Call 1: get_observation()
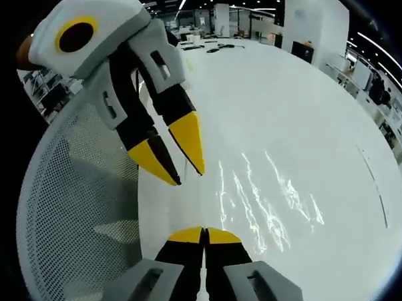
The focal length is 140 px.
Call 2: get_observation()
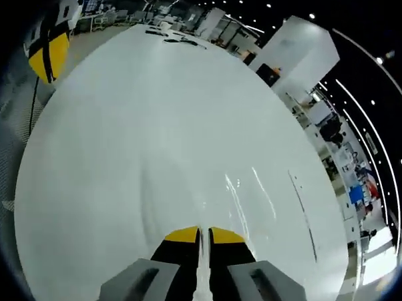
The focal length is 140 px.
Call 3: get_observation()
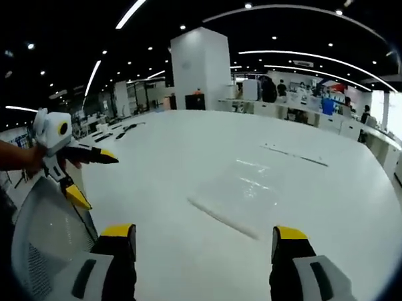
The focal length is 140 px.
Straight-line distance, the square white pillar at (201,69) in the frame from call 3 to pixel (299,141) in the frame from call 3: 251.1 cm.
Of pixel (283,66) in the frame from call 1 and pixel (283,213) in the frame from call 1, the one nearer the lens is pixel (283,213) in the frame from call 1.
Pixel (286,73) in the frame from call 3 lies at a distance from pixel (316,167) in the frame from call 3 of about 639.2 cm.
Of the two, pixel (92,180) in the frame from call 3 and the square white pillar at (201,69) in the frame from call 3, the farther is the square white pillar at (201,69) in the frame from call 3.
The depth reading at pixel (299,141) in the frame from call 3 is 57.5 cm.
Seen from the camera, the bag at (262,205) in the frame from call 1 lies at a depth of 17.7 cm.
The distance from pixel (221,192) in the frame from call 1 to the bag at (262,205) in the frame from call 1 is 6.4 cm.
